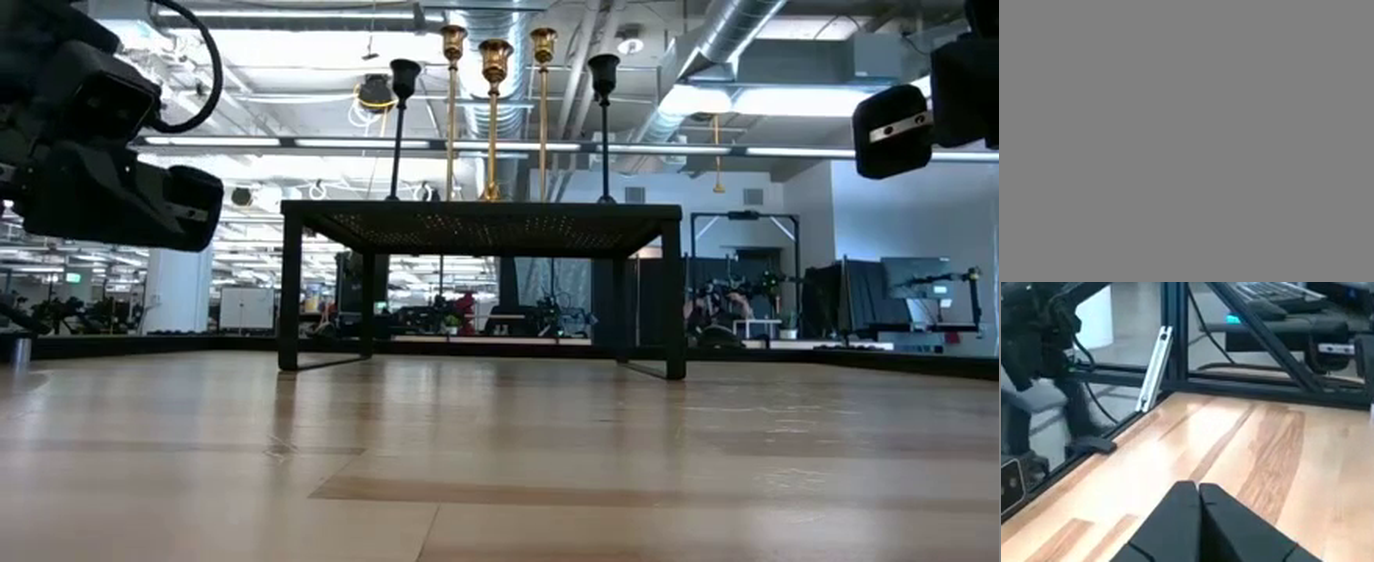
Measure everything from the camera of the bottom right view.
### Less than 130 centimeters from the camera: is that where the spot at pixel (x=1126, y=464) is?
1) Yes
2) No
1

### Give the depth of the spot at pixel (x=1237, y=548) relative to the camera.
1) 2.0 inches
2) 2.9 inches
2

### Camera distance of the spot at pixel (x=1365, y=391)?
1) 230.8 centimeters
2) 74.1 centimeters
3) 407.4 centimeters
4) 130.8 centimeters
2

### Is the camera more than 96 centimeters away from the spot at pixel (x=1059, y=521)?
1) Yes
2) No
2

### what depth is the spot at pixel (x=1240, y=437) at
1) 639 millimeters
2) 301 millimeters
1

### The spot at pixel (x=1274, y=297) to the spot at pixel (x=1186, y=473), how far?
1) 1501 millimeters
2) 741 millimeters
2

